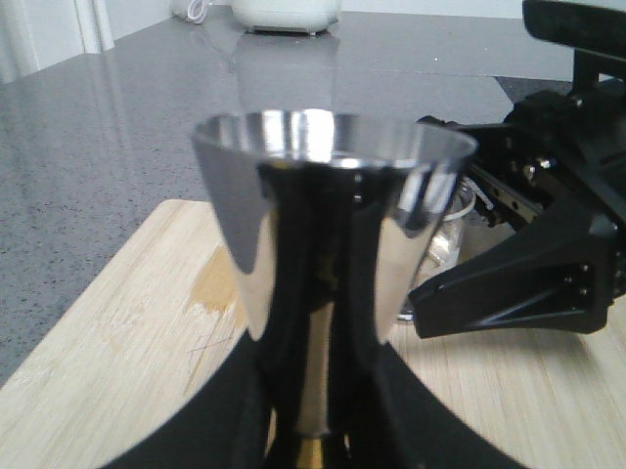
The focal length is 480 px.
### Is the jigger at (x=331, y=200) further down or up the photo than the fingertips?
In the photo, the jigger at (x=331, y=200) appears further up.

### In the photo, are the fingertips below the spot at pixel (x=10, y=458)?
No.

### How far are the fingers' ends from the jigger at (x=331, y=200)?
Straight-line range from the fingertips to the jigger at (x=331, y=200): 0.068 meters.

